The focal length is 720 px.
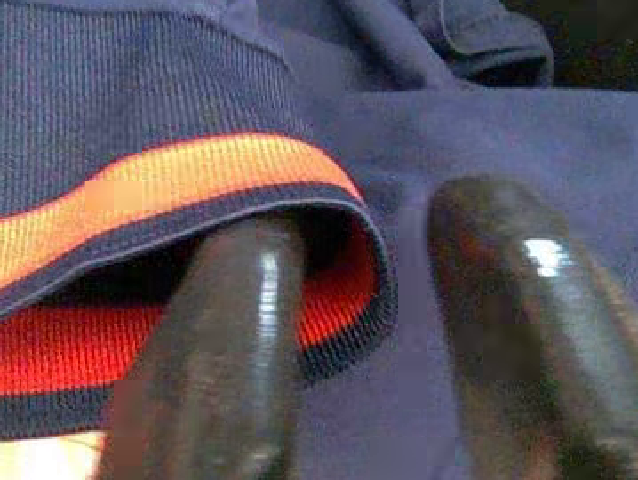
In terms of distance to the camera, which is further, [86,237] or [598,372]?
[86,237]

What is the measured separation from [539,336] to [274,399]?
0.079 feet

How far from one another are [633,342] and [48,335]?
0.078 m

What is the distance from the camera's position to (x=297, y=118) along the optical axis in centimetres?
11.2

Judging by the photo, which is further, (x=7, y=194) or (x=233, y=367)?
(x=7, y=194)

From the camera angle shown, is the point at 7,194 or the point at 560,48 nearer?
the point at 7,194

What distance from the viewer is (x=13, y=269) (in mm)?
94

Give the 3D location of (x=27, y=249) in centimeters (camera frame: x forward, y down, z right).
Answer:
(9.6, 0.1, -4.0)

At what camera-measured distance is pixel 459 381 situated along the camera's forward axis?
0.279 ft

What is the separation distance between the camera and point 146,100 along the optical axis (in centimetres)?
10.6

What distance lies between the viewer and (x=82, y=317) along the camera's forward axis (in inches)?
4.20

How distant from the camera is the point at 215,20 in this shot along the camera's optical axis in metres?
0.125

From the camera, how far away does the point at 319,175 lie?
0.318 ft

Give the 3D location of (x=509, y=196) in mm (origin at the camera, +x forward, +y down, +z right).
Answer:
(84, -5, 21)

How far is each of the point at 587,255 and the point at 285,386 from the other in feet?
0.109

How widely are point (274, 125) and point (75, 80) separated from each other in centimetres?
3.3

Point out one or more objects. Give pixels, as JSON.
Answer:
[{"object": "orange collar band", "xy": [43, 230]}]

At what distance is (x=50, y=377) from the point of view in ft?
0.332
